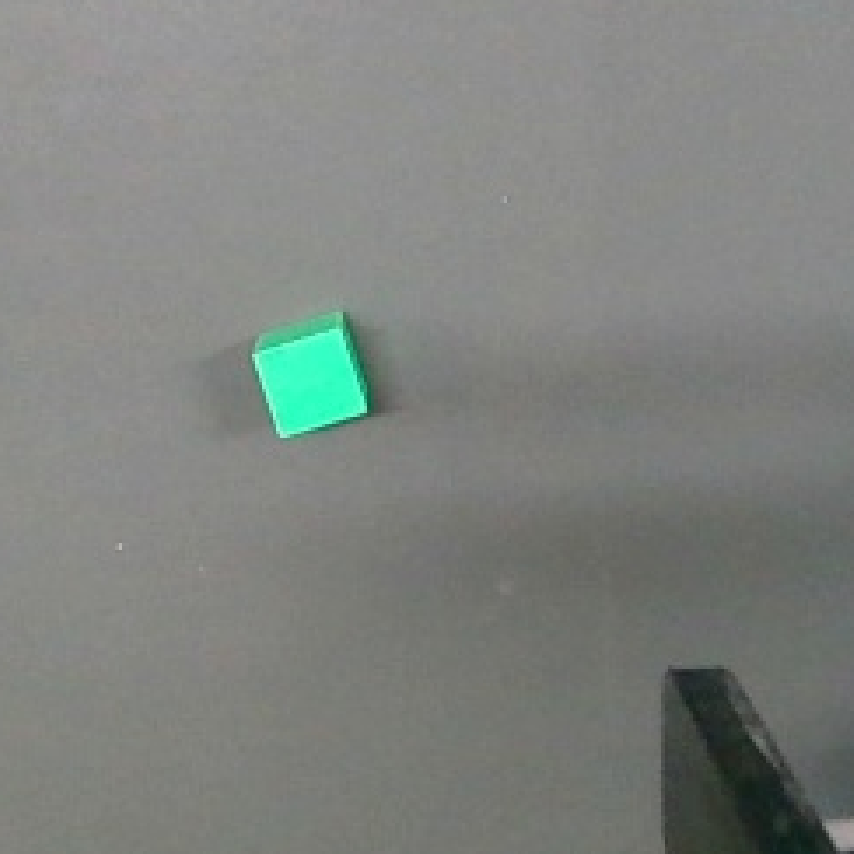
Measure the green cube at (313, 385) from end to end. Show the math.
True size ~ 4.1 cm
Endpoints: (295, 322), (324, 423)
Size in pixels = sqrt((324 - 295)**2 + (423 - 322)**2) = 105 px
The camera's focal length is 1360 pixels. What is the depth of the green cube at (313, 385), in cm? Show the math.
Depth = focal length * true size / size in pixels = 1360 * 4.1 / 105 = 53.1 cm
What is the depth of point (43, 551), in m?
0.563
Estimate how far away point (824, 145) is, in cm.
54.1
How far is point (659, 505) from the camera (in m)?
0.561
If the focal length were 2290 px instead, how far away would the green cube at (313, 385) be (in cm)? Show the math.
Depth = focal length * true size / size in pixels = 2290 * 4.1 / 105 = 89.4 cm
